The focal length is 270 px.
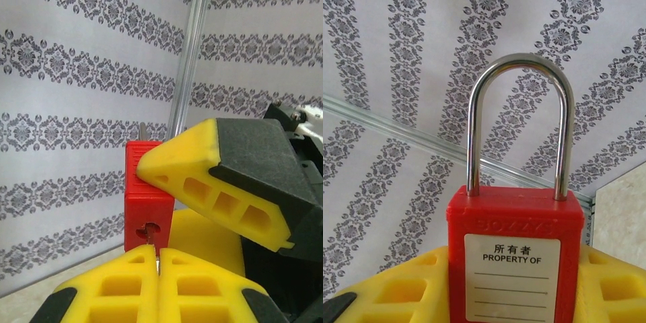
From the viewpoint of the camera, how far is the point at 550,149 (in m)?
0.70

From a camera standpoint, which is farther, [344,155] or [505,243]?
[344,155]

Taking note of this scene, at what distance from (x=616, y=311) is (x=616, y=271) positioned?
0.01 m

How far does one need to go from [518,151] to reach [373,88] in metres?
0.41

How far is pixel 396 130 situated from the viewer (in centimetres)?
78.6

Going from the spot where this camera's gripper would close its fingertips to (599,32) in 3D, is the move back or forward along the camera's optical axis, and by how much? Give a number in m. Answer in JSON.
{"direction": "forward", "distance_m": 0.321}

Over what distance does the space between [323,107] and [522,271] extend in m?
0.85

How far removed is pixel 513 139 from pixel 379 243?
427 millimetres

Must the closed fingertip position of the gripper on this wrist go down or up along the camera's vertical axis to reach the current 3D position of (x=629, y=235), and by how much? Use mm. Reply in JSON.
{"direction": "down", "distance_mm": 135}

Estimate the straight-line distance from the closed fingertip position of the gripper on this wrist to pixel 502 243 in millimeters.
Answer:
24

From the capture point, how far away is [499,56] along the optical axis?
0.51 m

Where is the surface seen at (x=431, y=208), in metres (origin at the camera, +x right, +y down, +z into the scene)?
(-0.145, 0.129, 0.731)

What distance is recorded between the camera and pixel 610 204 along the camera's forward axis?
0.70 metres

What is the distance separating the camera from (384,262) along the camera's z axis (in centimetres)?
64.7

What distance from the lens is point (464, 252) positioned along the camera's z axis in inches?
2.93

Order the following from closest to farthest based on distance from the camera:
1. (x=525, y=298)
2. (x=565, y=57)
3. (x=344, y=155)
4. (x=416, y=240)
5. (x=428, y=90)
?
(x=525, y=298)
(x=565, y=57)
(x=428, y=90)
(x=416, y=240)
(x=344, y=155)

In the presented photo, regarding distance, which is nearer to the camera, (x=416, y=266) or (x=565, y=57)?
(x=416, y=266)

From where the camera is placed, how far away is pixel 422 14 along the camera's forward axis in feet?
1.59

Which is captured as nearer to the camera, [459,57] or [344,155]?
[459,57]

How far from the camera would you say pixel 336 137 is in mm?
748

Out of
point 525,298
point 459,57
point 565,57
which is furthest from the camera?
point 459,57

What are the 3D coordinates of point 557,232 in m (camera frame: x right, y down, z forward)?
(0.020, 0.019, 0.070)

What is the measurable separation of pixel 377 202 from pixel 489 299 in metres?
0.70

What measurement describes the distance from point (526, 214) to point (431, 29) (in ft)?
1.70

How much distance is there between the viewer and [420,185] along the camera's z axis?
75.2 cm

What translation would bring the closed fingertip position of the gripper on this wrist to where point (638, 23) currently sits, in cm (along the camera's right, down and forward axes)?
(22.6, -24.5, 29.3)

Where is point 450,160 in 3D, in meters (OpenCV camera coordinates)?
(-0.101, -0.003, 0.808)
